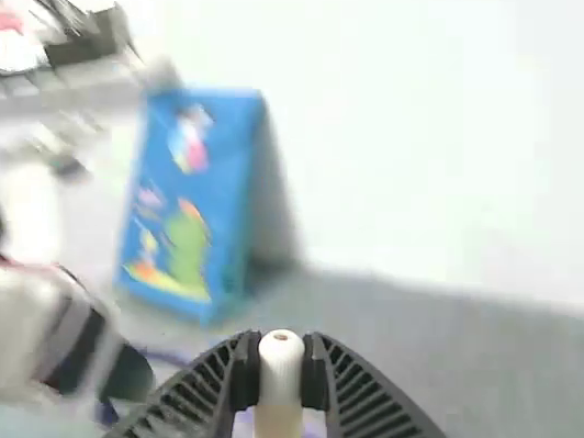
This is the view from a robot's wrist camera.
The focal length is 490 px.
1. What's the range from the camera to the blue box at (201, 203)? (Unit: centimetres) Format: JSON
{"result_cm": 60}
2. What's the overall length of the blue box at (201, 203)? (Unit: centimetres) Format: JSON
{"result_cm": 27}
